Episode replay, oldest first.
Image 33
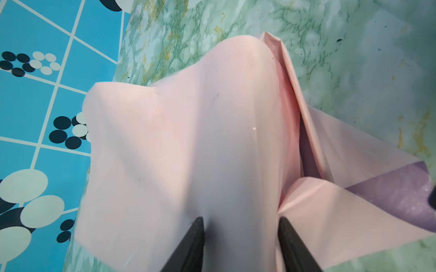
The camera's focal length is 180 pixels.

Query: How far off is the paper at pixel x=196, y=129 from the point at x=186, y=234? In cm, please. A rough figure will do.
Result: Roughly 5 centimeters.
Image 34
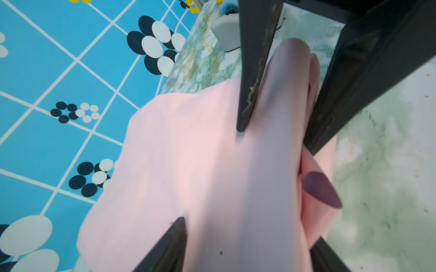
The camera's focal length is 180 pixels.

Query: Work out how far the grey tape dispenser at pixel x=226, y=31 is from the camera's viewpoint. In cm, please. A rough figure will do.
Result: Roughly 29 centimeters from the viewpoint.
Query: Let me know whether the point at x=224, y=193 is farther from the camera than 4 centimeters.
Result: yes
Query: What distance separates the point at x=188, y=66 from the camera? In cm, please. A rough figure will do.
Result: It's 41 centimeters away.
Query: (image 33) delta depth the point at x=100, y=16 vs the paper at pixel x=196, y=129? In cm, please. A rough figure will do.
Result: Roughly 30 centimeters farther from the camera.
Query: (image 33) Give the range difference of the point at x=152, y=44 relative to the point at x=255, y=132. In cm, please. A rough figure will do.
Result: The point at x=152, y=44 sits 24 centimeters further back.
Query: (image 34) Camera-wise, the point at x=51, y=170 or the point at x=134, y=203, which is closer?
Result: The point at x=134, y=203 is the nearer one.
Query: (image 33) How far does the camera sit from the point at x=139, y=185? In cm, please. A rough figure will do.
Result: 13 centimeters, roughly.
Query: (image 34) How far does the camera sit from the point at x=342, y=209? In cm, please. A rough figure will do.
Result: Approximately 12 centimeters.
